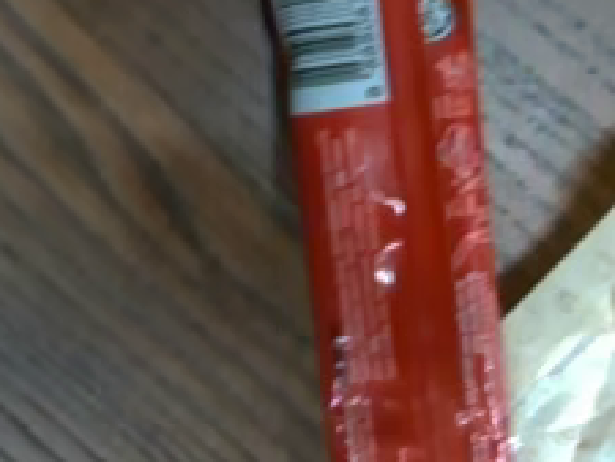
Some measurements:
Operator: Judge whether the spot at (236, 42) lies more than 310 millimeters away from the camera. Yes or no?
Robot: no
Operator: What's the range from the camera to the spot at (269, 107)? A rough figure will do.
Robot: 142 millimeters
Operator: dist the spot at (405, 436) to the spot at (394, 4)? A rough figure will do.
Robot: 66 millimeters
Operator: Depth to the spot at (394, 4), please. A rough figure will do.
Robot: 132 millimeters
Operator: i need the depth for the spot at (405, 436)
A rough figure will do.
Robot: 140 millimeters
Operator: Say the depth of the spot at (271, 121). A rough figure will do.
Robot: 143 millimeters
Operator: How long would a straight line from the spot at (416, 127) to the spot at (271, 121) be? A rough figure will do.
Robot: 24 millimeters
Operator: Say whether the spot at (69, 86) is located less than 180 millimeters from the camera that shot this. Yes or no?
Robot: yes
